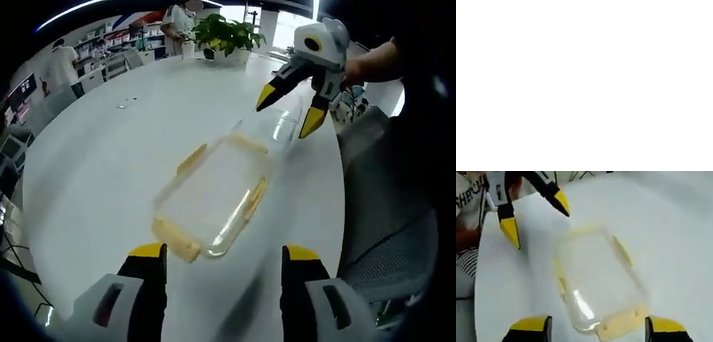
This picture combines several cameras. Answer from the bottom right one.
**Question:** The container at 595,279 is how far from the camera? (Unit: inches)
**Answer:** 9.1 inches

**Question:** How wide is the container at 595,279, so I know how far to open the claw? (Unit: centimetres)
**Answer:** 11.3 centimetres

